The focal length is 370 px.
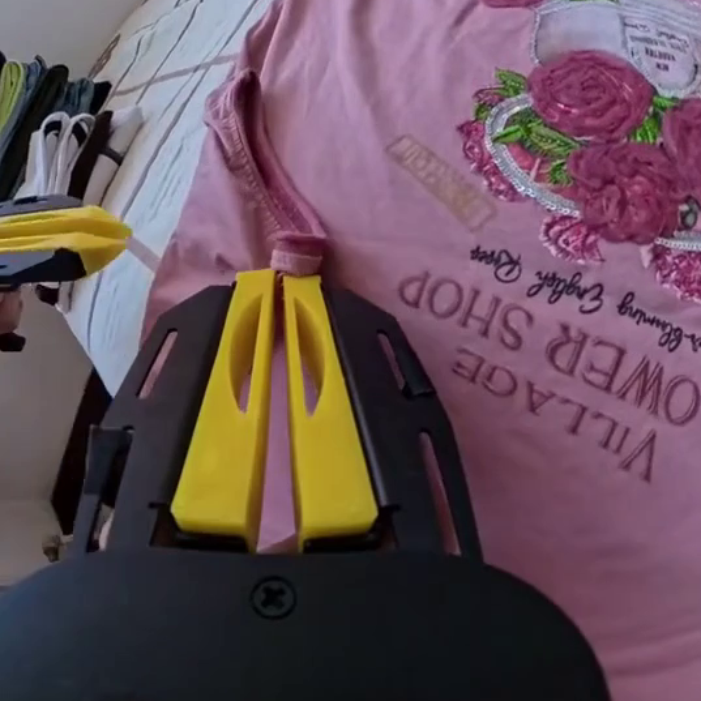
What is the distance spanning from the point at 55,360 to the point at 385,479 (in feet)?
4.764

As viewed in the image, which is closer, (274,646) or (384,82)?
(274,646)

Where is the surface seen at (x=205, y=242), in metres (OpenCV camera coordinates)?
(-0.089, -0.067, 0.208)

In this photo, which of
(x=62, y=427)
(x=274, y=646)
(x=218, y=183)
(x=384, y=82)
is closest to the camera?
(x=274, y=646)

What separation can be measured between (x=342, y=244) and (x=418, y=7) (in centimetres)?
17.3

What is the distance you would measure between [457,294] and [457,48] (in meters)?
0.138

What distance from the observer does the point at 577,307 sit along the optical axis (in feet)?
0.385

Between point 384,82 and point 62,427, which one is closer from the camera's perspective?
point 384,82

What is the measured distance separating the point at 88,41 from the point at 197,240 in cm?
111.4

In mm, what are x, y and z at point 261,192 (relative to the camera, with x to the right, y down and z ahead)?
(-48, -89, 191)

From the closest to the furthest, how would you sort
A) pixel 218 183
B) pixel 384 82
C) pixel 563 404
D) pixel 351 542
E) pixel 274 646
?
1. pixel 274 646
2. pixel 351 542
3. pixel 563 404
4. pixel 384 82
5. pixel 218 183

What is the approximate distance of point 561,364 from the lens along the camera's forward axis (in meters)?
0.117

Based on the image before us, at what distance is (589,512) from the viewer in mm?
105

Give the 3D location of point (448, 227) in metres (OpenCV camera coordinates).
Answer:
(0.041, -0.049, 0.144)

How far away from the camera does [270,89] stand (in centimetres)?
21.9

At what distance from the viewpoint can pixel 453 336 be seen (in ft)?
0.450

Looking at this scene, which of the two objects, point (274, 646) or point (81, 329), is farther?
point (81, 329)

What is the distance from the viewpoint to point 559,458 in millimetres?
113

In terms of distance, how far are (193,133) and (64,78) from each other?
1.670 ft

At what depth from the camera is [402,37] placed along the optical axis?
6.73 inches

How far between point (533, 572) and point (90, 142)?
516 mm

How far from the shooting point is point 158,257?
248 mm

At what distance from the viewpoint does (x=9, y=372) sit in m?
0.925
